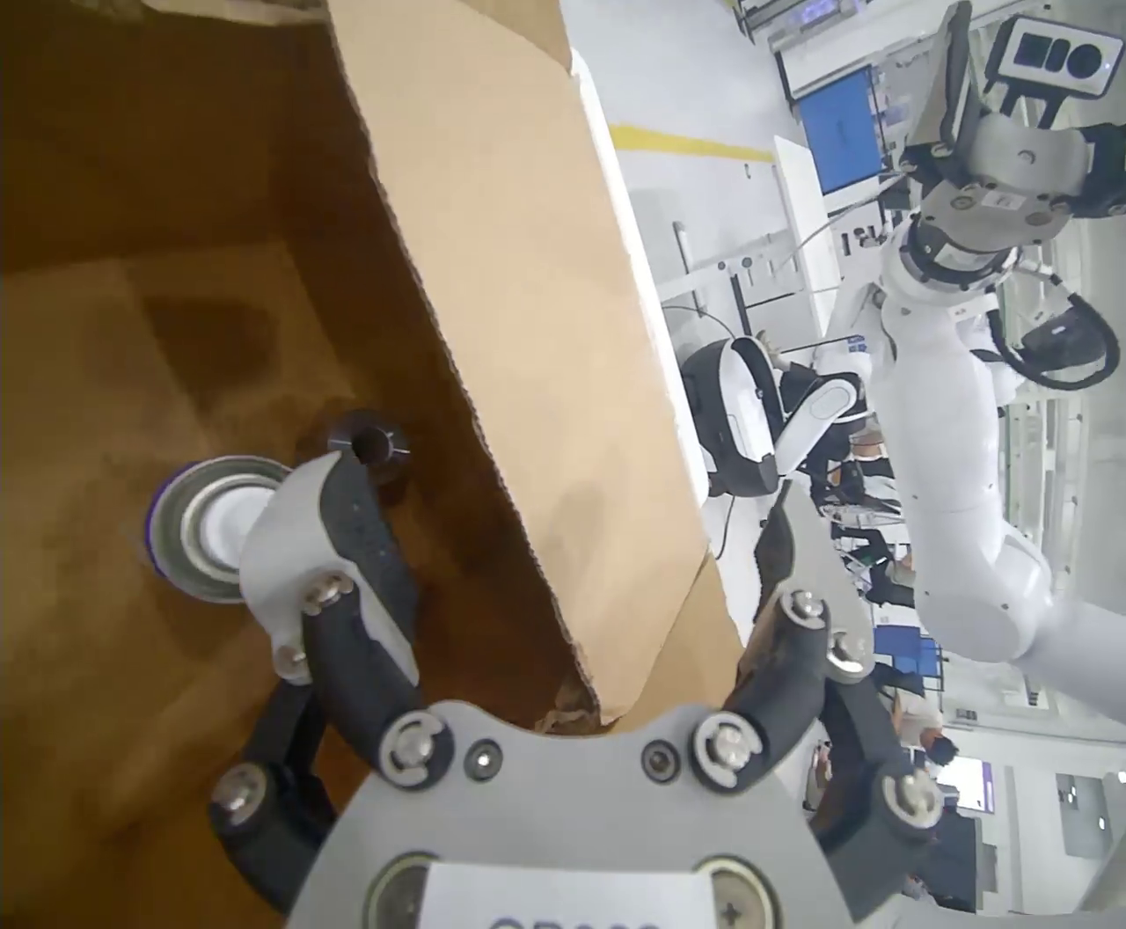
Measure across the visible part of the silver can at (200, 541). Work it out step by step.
Physical size ~ 3.9 cm
Endpoints: (182, 591), (232, 456)
Size in pixels = sqrt((232 - 182)**2 + (591 - 456)**2) = 144 px
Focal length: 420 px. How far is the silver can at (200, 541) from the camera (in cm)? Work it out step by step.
Depth = focal length * physical size / size in pixels = 420 * 3.9 / 144 = 11.4 cm
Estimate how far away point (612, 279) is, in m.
0.176
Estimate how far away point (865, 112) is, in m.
4.032
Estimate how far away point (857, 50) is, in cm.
377.5
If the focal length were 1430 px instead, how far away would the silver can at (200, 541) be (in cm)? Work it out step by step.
Depth = focal length * physical size / size in pixels = 1430 * 3.9 / 144 = 38.7 cm
